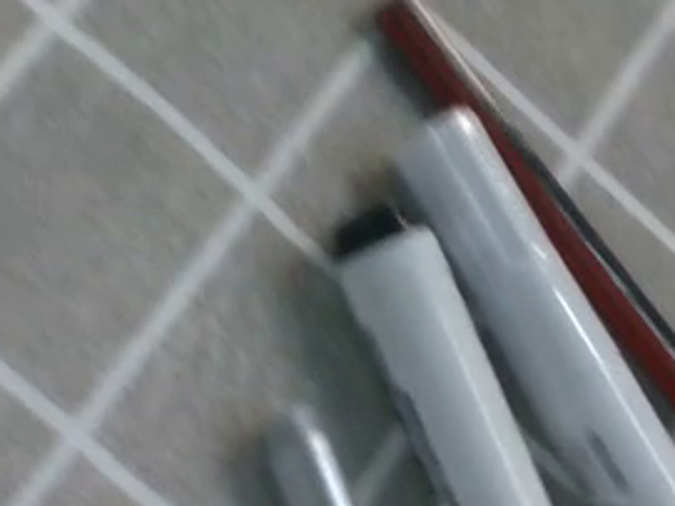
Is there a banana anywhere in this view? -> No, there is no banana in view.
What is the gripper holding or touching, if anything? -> I can't tell, because no part of the image is clearly a gripper finger or jaw.
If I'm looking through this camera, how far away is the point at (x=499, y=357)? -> 23.2 cm
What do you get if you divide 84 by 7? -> 84 divided by 7 is 12.
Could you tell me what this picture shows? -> It is a blurry close-up of several slender, pen-like objects, two of them thick and whitish, one dark red and one silvery, on a grey surface crossed by pale lines.
